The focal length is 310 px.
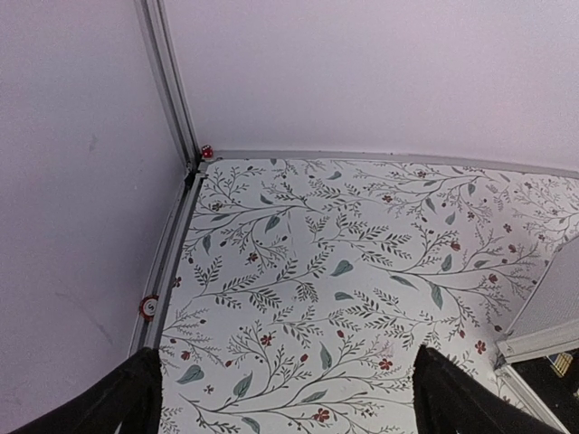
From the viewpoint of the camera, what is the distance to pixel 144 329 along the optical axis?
38.3 centimetres

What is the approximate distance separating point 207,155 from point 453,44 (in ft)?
1.51

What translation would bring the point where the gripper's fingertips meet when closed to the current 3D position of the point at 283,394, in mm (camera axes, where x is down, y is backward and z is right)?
(142, -197, -3)

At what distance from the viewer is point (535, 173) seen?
1.606 feet

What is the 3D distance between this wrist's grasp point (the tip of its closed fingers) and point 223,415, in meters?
0.26

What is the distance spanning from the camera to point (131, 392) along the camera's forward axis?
71mm

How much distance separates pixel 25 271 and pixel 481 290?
0.52 meters

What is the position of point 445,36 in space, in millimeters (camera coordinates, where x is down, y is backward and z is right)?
(-260, -361, 234)

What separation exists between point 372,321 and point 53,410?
1.212 ft

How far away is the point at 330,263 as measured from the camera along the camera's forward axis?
1.283ft

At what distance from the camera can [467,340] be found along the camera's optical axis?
0.31 m

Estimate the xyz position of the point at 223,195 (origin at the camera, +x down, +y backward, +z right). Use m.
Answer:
(-0.027, -0.473, -0.099)

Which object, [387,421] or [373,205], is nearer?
[387,421]

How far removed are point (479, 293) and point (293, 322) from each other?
252 millimetres

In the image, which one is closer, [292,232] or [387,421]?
[387,421]

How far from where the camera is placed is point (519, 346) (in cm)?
23.4

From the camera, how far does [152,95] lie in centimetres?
41.4

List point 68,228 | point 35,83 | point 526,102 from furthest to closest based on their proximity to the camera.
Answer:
point 526,102
point 68,228
point 35,83

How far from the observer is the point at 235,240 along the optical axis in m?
0.42

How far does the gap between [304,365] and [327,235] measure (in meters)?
0.18

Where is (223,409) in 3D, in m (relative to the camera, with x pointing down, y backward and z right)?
(0.211, -0.280, -0.068)

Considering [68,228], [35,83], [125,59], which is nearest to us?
[35,83]

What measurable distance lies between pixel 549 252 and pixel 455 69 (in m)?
0.34

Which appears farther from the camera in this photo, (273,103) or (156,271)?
(273,103)

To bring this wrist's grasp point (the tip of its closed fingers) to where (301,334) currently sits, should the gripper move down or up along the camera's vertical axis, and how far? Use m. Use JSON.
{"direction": "down", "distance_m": 0.087}

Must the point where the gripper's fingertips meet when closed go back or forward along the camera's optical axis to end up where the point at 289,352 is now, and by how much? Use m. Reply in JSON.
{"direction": "forward", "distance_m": 0.228}

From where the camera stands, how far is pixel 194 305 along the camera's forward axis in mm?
360
